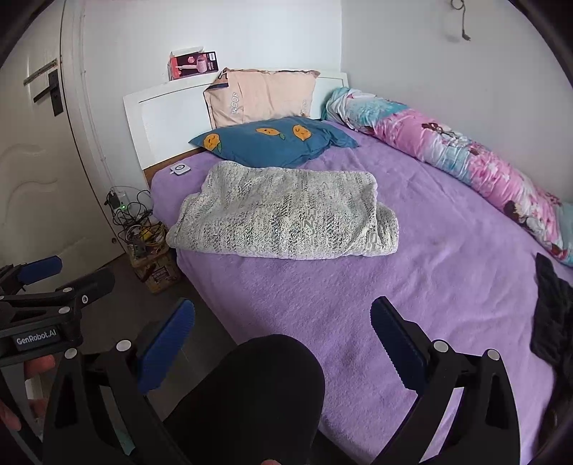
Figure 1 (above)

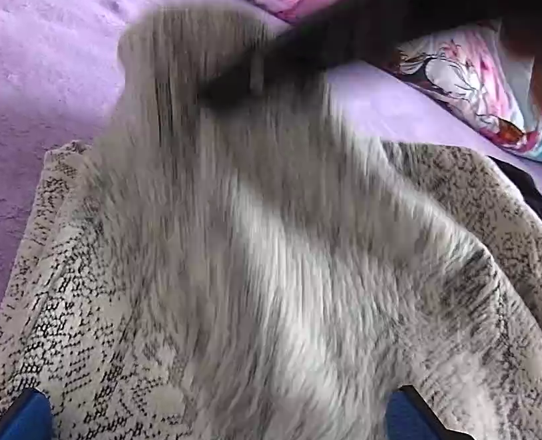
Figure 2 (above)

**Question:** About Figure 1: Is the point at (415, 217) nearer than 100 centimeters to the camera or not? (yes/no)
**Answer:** yes

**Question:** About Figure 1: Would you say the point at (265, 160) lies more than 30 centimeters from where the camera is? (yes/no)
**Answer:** yes

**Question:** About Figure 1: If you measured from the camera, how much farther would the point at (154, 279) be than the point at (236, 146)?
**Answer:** 14.1 centimeters

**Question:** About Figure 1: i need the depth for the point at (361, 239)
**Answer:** 42.5 centimeters

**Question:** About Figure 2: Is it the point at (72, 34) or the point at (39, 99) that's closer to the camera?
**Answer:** the point at (39, 99)

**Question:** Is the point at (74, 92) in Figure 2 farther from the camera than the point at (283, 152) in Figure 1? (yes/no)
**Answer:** no

